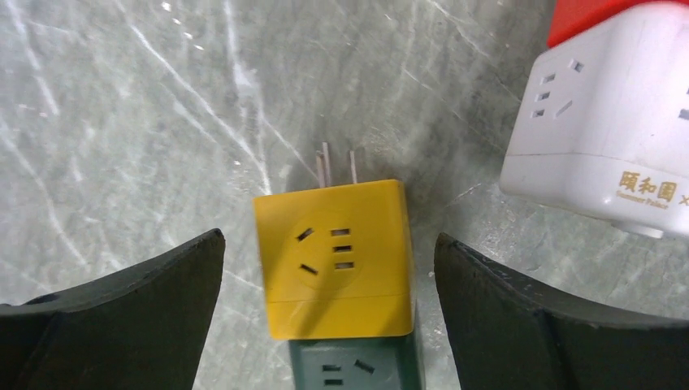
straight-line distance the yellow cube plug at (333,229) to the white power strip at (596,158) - 8.6 centimetres
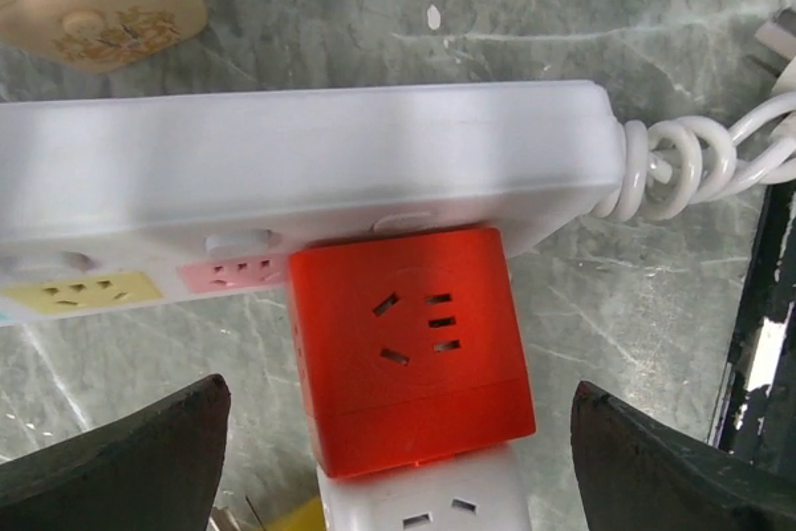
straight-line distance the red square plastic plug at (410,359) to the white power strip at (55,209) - 8.3 centimetres
